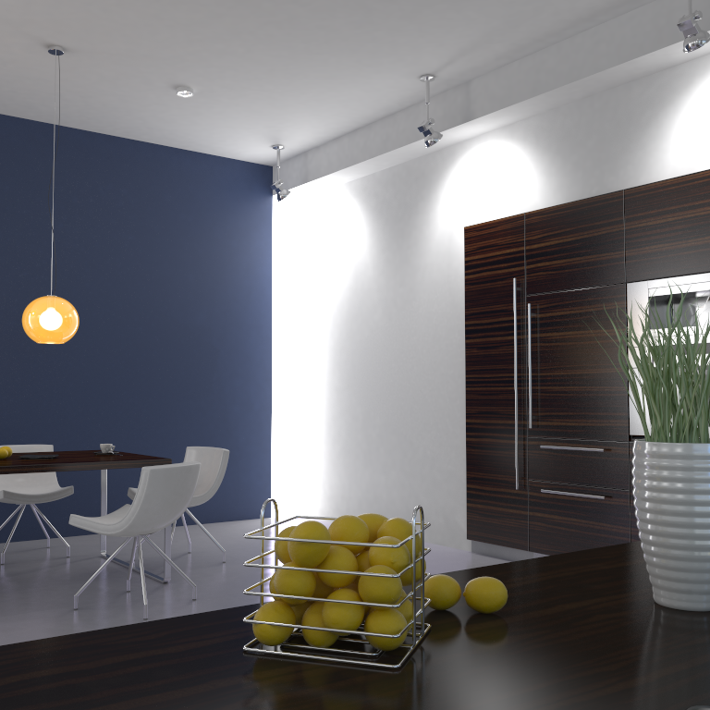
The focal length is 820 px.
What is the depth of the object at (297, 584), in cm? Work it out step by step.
Endpoints: (273, 587), (315, 587)
Physical size ≈ 5.2 cm
Size in the image = 315 − 273 = 42 px
Depth = focal length × physical size ÷ size in the image = 820 × 5.2 ÷ 42 = 101.5 cm
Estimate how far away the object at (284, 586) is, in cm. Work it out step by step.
Endpoints: (290, 569), (290, 605)
Physical size ≈ 4.8 cm
Size in the image = 605 − 569 = 36 px
Depth = focal length × physical size ÷ size in the image = 820 × 4.8 ÷ 36 = 109.3 cm
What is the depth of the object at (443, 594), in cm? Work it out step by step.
Endpoints: (424, 591), (461, 591)
Physical size ≈ 5.4 cm
Size in the image = 461 − 424 = 37 px
Depth = focal length × physical size ÷ size in the image = 820 × 5.4 ÷ 37 = 119.7 cm
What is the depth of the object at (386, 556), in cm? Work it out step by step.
Endpoints: (368, 554), (409, 554)
Physical size ≈ 5.1 cm
Size in the image = 409 − 368 = 41 px
Depth = focal length × physical size ÷ size in the image = 820 × 5.1 ÷ 41 = 102.0 cm
